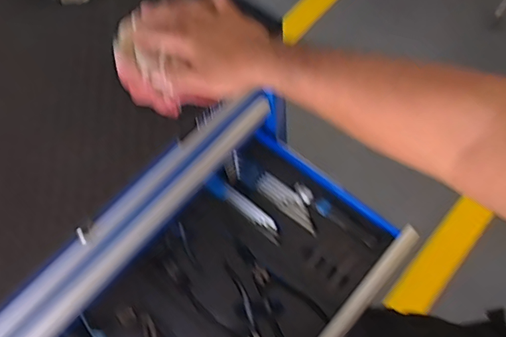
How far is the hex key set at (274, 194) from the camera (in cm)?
72.8
